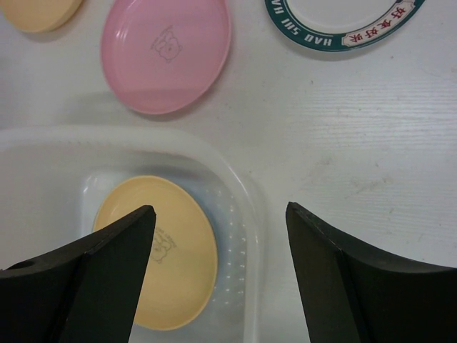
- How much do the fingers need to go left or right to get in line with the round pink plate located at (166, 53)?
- Probably 8.2 cm to the left.
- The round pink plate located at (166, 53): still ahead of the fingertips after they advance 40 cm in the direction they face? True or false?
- False.
